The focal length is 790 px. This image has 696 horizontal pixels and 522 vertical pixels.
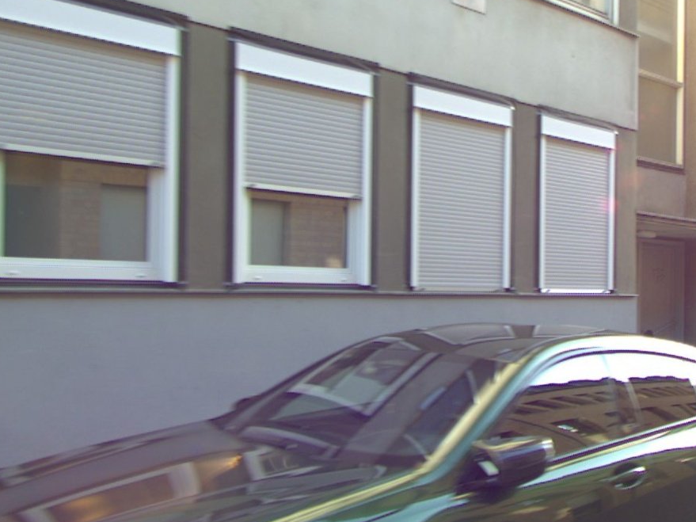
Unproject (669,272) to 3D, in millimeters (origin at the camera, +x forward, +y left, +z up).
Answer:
(10118, -4250, -141)

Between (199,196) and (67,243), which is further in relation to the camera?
(199,196)

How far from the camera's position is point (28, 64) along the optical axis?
475cm

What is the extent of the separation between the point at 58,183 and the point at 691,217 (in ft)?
23.1

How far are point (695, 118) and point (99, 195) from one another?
8171mm

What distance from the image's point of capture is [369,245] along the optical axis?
6.16 metres

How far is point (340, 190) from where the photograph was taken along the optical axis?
6.02 m

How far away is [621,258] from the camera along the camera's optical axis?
804 cm

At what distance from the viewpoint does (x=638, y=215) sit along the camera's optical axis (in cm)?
828

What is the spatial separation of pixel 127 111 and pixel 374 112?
196 centimetres

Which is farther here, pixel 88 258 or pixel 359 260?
pixel 359 260

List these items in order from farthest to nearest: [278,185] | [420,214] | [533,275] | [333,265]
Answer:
[533,275] > [420,214] > [333,265] > [278,185]

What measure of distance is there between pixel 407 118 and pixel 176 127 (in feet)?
6.48

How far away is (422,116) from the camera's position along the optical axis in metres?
6.52

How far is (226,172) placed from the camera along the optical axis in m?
5.42

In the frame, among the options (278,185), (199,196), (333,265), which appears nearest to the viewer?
(199,196)

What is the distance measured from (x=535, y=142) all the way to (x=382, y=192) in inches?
75.0

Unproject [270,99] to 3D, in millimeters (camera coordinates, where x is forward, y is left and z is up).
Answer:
(5686, 544, 1102)

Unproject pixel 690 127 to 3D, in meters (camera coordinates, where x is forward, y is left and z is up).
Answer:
(10.24, -4.56, 1.70)

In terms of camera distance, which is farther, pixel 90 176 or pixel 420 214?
pixel 420 214

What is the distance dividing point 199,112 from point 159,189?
1.85 ft

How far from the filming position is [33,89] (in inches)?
187

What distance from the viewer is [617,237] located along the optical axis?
8.05 m
